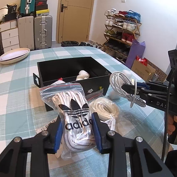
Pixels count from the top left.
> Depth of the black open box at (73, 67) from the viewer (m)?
About 0.301 metres
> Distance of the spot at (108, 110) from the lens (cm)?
About 22.4 centimetres
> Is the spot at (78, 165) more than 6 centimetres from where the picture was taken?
Yes
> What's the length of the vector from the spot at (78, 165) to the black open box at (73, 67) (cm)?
About 27.1 centimetres
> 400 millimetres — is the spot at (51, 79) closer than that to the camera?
Yes
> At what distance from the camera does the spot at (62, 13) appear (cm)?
About 165.8 centimetres
